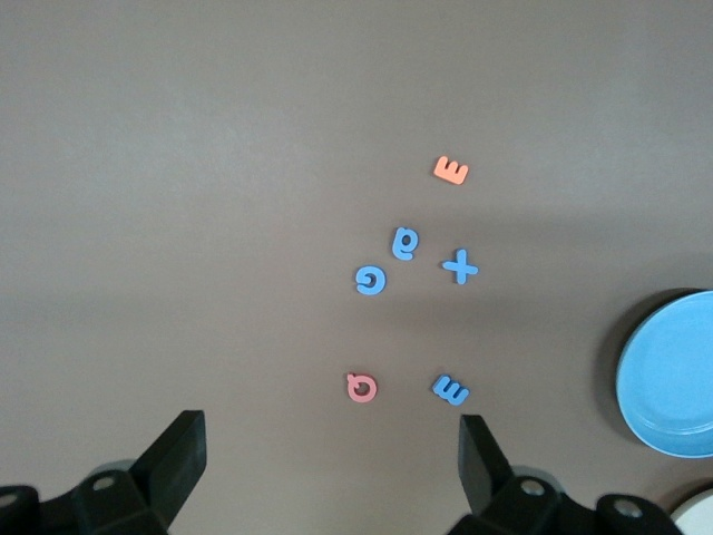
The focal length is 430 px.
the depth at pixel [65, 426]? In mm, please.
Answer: Pixel [65, 426] sits 501 millimetres from the camera.
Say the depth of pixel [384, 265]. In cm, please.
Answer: Pixel [384, 265] sits 47.1 centimetres from the camera.
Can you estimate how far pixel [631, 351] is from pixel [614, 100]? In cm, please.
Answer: A straight line from pixel [614, 100] to pixel [631, 351] would be 27.2 centimetres long.
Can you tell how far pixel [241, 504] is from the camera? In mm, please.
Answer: From where the picture was taken, pixel [241, 504] is about 523 millimetres away.
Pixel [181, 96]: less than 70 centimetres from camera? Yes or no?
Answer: yes
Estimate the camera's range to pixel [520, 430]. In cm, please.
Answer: The camera sees pixel [520, 430] at a depth of 51.0 centimetres.
